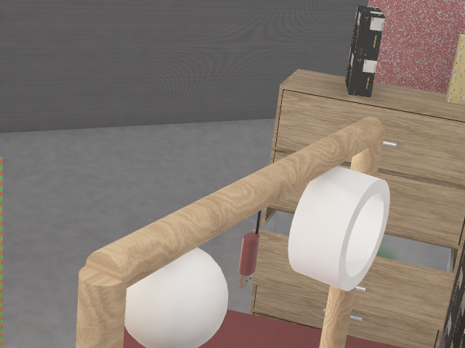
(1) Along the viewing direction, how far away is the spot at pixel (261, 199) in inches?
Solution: Around 21.5 in
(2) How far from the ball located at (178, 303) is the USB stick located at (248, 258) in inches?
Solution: Around 4.9 in
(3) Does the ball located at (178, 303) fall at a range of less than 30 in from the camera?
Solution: Yes
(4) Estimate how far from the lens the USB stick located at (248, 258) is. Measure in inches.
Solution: Around 22.8 in
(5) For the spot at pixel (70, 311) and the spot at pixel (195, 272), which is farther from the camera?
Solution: The spot at pixel (70, 311)
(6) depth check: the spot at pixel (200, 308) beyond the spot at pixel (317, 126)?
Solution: No
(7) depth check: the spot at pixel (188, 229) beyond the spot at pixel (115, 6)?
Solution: No
